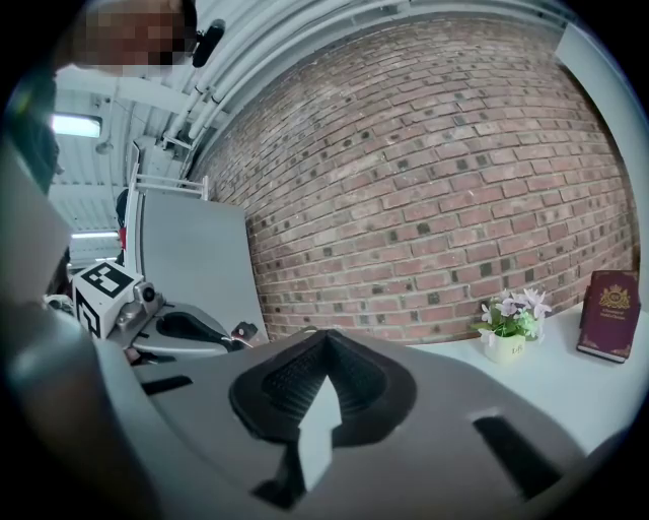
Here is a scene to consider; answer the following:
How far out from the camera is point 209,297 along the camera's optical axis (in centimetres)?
53.4

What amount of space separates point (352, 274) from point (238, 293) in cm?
53.9

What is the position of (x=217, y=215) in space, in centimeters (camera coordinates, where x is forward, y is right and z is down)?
(63.0, -52.8, -18.9)

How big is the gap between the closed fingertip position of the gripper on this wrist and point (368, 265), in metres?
0.468

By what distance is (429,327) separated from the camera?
0.450m

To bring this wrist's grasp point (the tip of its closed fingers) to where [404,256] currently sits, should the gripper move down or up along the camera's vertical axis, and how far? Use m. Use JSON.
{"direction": "up", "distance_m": 0.049}

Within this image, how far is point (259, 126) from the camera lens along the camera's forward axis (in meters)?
0.803

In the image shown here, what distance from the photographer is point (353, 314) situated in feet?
1.919

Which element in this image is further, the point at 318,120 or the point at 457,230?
the point at 318,120

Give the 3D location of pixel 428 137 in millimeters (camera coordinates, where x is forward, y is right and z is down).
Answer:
(404, 357, -416)

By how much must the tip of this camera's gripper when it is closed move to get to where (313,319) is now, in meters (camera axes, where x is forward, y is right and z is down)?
(0.572, -0.057, 0.246)

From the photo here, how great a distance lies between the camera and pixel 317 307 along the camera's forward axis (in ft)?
2.175

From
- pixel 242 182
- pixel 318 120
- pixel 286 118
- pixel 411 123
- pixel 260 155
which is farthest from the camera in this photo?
pixel 242 182

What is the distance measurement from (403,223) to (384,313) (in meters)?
0.327

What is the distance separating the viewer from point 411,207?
0.465 m

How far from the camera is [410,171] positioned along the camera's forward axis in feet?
1.485

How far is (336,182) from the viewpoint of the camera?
0.585 meters

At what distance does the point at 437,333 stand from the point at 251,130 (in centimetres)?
153.4

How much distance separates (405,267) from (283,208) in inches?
23.64

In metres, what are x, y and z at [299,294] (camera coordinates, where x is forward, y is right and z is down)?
(0.708, -0.133, 0.185)

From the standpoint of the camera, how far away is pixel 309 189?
0.644 metres

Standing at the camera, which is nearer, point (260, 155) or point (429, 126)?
point (429, 126)

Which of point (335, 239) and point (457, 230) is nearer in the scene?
point (457, 230)

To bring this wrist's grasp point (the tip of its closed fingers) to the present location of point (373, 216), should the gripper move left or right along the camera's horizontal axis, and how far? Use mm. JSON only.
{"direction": "right", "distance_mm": 172}

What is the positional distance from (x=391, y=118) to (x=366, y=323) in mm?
814

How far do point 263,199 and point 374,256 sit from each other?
2.191 feet

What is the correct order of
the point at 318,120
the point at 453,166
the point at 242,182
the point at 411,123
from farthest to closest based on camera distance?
the point at 242,182, the point at 318,120, the point at 411,123, the point at 453,166
